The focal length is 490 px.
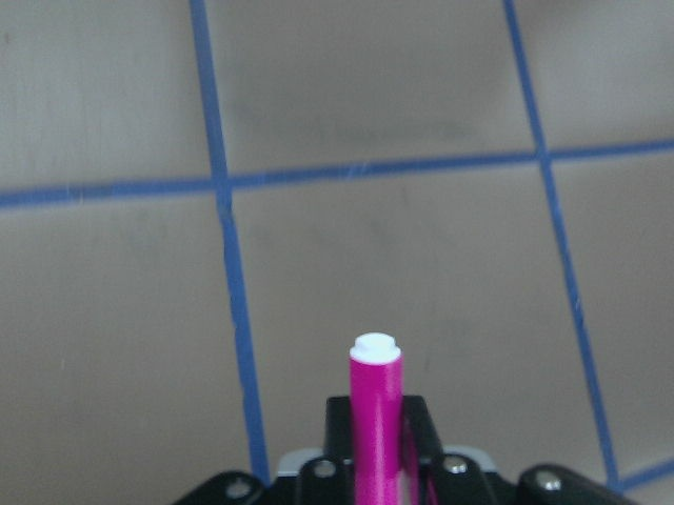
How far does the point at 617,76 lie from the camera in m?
0.406

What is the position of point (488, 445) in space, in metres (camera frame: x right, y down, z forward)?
(0.096, 0.125, 0.316)

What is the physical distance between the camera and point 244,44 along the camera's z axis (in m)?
0.320

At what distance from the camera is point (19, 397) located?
0.824 feet

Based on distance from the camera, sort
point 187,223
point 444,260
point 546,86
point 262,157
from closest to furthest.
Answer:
point 187,223 → point 262,157 → point 444,260 → point 546,86

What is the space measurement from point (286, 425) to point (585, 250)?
25.0 cm

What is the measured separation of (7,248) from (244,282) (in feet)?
0.416

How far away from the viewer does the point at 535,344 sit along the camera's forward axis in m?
0.340

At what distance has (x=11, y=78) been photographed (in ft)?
0.909

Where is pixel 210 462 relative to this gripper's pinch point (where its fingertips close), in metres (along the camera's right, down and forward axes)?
(-0.083, 0.058, 0.110)

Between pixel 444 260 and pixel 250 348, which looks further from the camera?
pixel 444 260

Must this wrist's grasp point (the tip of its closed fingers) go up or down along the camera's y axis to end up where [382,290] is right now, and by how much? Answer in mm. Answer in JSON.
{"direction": "up", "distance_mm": 33}

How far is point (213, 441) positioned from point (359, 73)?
0.832 ft

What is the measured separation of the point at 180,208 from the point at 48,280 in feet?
0.261

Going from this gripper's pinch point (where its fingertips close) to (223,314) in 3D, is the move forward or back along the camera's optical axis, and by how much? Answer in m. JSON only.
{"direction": "forward", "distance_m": 0.126}

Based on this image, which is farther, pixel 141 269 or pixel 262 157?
pixel 262 157

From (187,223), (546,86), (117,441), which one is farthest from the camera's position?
(546,86)

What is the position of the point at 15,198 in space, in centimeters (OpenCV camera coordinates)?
(-17.7, -3.0, 26.7)

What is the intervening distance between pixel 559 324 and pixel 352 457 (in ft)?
0.892

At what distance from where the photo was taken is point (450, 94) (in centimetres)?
35.7

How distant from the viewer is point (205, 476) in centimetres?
26.8

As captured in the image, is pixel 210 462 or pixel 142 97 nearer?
pixel 210 462

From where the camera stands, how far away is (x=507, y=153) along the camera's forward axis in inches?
14.25

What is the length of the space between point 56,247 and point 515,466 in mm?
310

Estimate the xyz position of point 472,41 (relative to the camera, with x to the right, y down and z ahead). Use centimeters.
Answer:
(10.1, -16.0, 37.1)

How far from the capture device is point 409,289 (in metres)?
0.321

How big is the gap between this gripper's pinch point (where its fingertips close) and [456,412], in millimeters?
173
